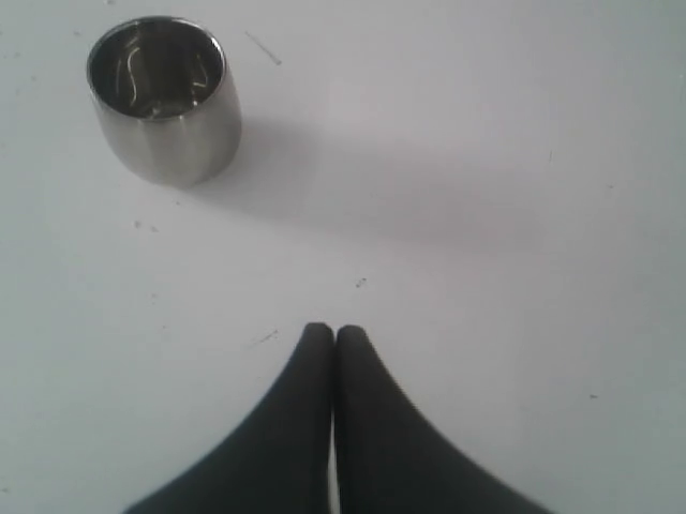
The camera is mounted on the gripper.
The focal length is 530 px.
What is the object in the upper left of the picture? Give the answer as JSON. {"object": "cup"}
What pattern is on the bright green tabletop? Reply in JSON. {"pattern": null, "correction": "The tabletop is not bright green; it is a pale whitish grey with small marks and scratches, and no printed pattern."}
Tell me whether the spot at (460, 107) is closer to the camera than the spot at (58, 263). No.
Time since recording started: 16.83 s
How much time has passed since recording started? 16.83 s
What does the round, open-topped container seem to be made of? It seems to be made of shiny metal, probably stainless steel.
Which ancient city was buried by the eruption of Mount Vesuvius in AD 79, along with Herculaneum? Pompeii
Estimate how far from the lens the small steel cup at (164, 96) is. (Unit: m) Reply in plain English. The depth of the small steel cup at (164, 96) is 0.317 m.
